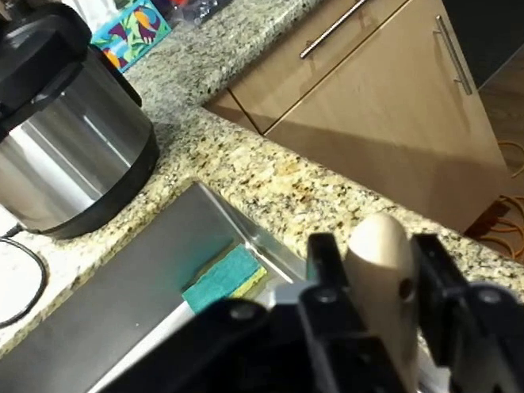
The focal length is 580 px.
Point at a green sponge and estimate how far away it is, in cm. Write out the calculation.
Location: (227, 280)
Endpoints: (192, 311), (254, 256)
Size in the image = sqrt((254 - 192)**2 + (311 - 256)**2) = 83 px
Actual size ~ 11.4 cm
Depth = focal length * actual size / size in the image = 580 * 11.4 / 83 = 79.7 cm
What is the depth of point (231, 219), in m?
0.823
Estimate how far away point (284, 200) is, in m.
0.618
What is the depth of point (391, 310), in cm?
15.7
